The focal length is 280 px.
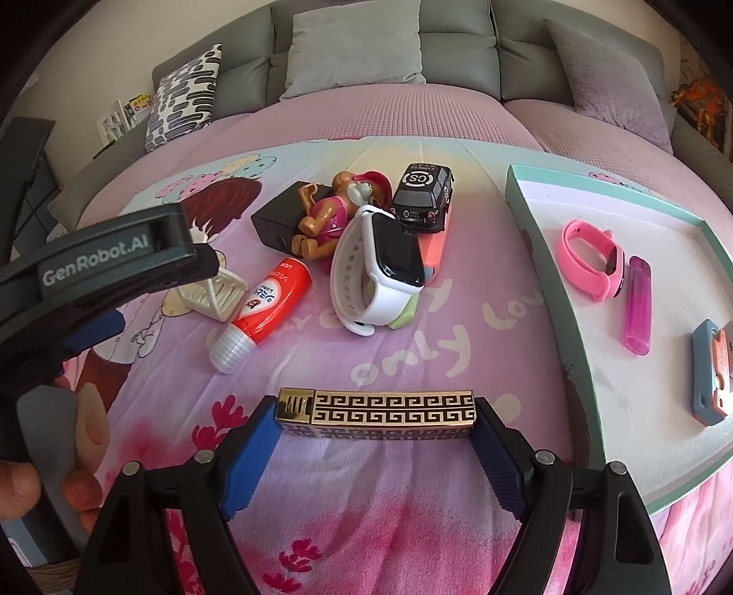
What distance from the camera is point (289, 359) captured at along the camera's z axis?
14.1 centimetres

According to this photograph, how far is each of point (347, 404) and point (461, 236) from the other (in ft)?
0.43

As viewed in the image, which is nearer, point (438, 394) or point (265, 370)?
point (438, 394)

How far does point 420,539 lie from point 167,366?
0.563 feet

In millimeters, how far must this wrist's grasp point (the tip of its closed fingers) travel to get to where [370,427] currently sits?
30

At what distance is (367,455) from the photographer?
111 mm

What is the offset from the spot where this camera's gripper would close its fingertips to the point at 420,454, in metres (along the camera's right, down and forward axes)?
(0.019, 0.018, -0.021)

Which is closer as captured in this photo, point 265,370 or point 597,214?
point 265,370

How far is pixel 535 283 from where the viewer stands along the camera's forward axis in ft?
0.48

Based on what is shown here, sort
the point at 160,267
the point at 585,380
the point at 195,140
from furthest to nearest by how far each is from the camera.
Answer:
the point at 195,140
the point at 585,380
the point at 160,267

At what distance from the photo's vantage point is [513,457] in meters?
0.07

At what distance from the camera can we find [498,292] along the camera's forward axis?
0.15 m

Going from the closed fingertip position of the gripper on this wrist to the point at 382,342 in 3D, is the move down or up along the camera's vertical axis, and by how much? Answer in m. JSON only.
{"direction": "up", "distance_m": 0.027}

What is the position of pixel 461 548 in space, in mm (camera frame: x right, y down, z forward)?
(36, 90, 81)

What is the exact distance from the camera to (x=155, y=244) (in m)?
0.06

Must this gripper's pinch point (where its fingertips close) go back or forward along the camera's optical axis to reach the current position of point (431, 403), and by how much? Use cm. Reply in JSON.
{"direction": "back", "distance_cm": 2.6}

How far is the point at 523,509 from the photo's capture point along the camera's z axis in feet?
0.18

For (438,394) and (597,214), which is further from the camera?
(597,214)

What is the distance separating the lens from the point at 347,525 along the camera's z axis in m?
0.09

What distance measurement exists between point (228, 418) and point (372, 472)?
7.6 cm

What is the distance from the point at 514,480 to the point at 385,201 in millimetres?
168

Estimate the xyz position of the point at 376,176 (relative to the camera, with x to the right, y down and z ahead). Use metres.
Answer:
(0.003, -0.096, 0.168)

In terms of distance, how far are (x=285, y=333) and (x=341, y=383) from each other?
0.146 feet

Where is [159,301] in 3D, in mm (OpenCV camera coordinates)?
(-173, -18, 183)

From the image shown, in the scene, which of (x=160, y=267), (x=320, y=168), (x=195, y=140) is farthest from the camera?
(x=195, y=140)

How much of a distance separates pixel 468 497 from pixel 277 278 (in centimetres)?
14.4

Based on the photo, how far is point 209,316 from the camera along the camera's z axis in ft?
0.54
